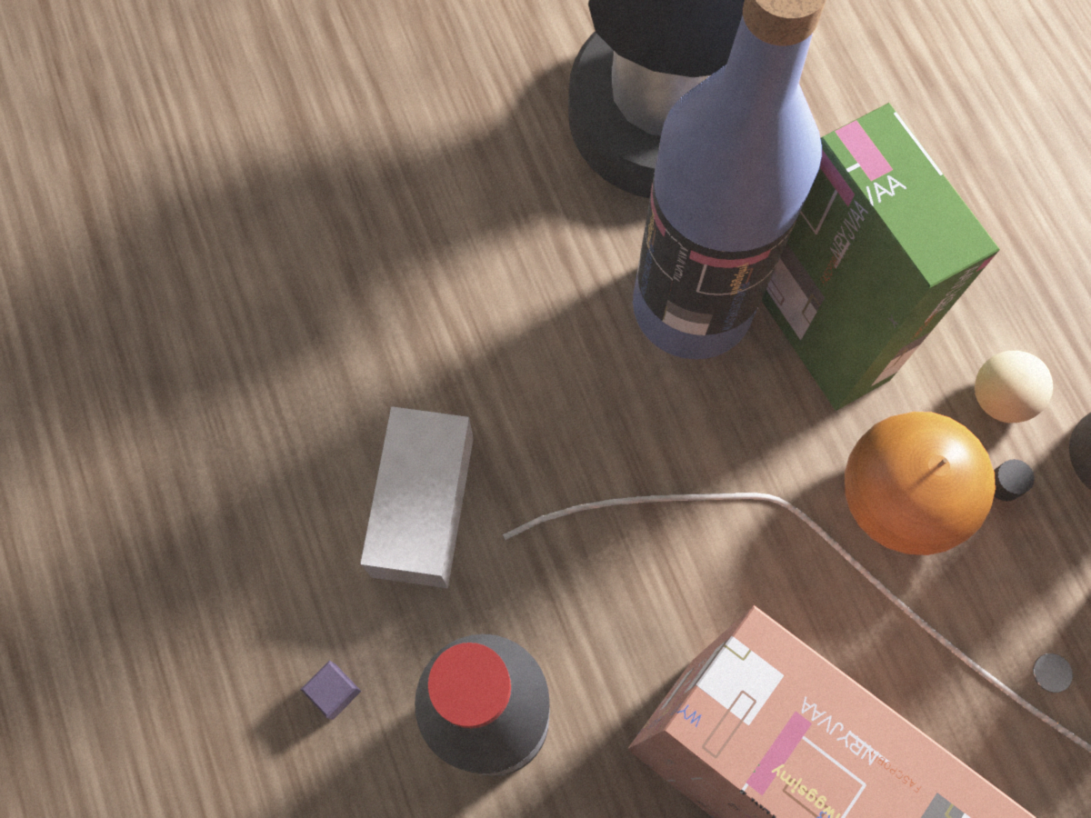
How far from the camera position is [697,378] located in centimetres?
71.0

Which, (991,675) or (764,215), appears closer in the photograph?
(764,215)

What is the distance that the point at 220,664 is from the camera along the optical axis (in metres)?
0.656

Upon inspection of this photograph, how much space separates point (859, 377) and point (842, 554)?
0.105 m

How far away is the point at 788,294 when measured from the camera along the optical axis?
0.681 m

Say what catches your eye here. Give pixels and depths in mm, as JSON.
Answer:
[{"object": "box", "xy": [873, 257], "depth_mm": 565}, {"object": "cap", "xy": [1012, 480], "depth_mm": 671}]

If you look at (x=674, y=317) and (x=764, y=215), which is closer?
(x=764, y=215)

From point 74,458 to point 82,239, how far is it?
146 mm

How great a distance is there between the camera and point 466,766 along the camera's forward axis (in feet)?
1.647

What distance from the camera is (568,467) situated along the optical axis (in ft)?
2.270

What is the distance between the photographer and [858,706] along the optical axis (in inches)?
17.63

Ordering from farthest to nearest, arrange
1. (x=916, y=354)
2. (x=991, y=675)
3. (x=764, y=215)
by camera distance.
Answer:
(x=916, y=354)
(x=991, y=675)
(x=764, y=215)

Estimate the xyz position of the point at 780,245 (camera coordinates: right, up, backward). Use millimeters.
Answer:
(120, 83, -590)

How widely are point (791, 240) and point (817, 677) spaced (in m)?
0.276

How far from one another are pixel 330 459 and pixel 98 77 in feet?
1.036

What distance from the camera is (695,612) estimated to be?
0.665 meters

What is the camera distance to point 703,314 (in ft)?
2.124

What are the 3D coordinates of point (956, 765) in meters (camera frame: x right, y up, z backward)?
(0.157, -0.136, -0.441)
